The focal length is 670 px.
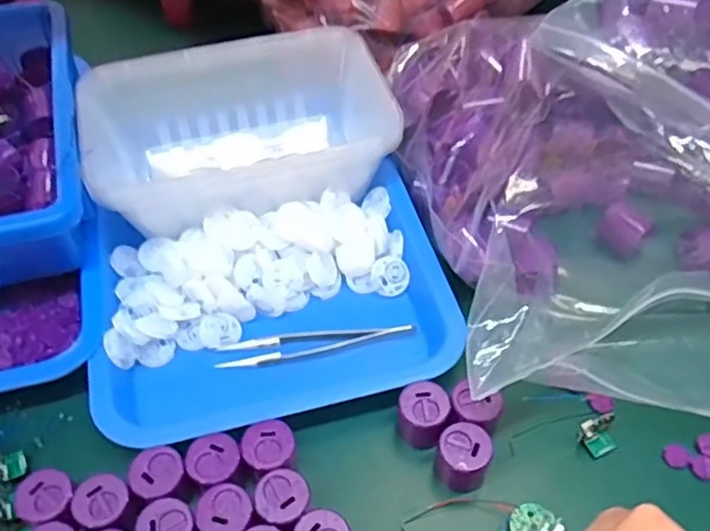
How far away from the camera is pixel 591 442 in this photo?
383 millimetres

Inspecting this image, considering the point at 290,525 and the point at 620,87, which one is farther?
the point at 620,87

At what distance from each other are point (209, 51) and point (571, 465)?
383 millimetres

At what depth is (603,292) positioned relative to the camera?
49.5cm

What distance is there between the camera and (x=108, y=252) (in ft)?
1.502

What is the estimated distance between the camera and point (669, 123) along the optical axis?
1.505 ft

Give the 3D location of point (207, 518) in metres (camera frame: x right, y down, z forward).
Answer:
(-0.075, 0.128, 0.334)

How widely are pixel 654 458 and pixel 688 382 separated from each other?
0.056 m

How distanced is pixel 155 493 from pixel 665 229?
0.390m

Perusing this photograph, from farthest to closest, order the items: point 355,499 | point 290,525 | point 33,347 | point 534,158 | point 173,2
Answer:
point 173,2
point 534,158
point 33,347
point 355,499
point 290,525

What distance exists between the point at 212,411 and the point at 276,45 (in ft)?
0.943

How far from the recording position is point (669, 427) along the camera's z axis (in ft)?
1.284

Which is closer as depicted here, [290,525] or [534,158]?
[290,525]

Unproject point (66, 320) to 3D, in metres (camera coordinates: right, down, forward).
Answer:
(-0.190, 0.036, 0.440)

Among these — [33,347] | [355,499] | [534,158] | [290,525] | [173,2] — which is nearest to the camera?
[290,525]

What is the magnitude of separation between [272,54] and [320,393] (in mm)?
273

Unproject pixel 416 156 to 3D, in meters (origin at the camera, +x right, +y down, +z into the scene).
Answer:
(0.044, -0.077, 0.478)

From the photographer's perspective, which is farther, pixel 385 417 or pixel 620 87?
pixel 620 87

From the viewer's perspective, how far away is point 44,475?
1.150 feet

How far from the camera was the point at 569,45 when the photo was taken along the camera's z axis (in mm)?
463

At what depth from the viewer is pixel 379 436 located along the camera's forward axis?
39.3 cm

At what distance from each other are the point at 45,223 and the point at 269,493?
20.3 centimetres

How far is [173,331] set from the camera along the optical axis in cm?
42.9
